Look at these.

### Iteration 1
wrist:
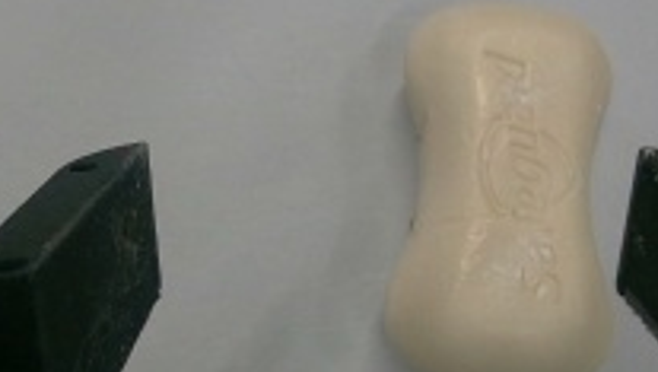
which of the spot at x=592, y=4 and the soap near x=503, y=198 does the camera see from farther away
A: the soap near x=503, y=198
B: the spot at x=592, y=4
B: the spot at x=592, y=4
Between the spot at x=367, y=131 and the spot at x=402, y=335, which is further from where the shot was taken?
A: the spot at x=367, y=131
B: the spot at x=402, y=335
A: the spot at x=367, y=131
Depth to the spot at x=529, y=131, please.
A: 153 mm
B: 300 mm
A: 153 mm

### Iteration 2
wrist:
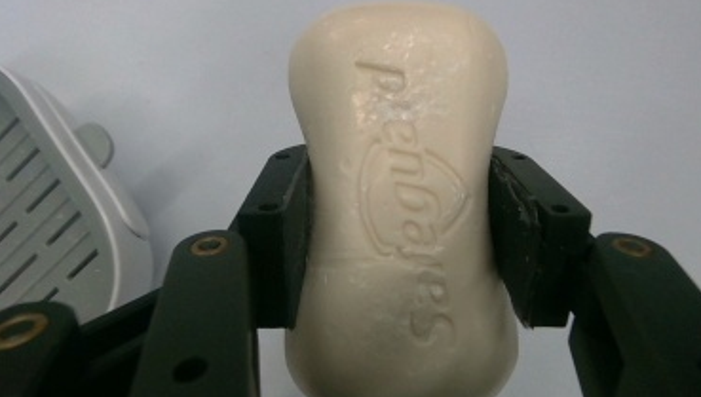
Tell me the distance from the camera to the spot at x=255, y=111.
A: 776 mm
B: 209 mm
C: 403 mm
B: 209 mm
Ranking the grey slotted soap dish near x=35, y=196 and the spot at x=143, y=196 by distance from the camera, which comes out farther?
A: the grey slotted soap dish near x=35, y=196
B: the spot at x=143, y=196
B: the spot at x=143, y=196
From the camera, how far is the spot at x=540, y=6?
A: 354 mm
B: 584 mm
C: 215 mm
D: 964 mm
C: 215 mm

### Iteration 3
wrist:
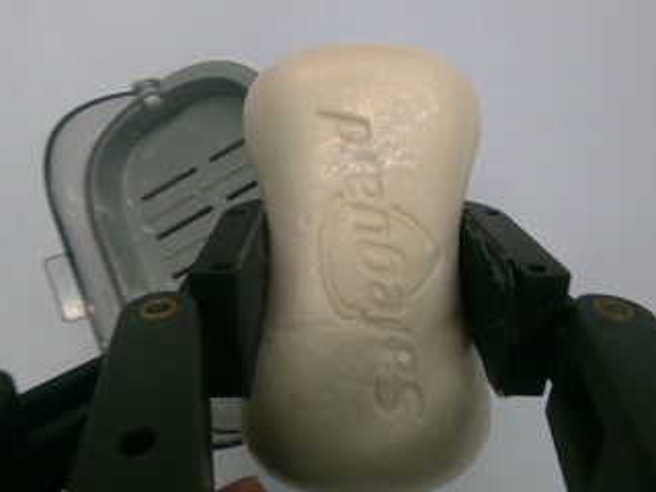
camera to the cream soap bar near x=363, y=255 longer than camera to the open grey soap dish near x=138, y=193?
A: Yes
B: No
B: No
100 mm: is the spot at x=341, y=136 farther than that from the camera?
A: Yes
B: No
B: No
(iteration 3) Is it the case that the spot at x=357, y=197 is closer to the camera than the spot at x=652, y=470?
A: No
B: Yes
A: No
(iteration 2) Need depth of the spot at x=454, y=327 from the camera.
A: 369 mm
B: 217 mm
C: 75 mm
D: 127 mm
C: 75 mm
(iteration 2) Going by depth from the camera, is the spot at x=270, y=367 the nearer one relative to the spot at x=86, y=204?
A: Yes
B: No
B: No
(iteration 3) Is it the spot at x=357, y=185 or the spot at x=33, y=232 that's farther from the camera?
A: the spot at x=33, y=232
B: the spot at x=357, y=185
A: the spot at x=33, y=232
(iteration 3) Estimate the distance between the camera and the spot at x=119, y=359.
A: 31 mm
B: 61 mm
B: 61 mm
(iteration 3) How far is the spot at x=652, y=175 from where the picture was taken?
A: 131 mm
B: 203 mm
B: 203 mm
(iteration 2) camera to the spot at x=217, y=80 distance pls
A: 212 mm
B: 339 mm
A: 212 mm
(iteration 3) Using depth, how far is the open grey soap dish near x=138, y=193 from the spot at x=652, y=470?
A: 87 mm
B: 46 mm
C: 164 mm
C: 164 mm
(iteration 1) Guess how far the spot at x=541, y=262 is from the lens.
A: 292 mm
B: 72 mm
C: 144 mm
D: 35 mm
C: 144 mm
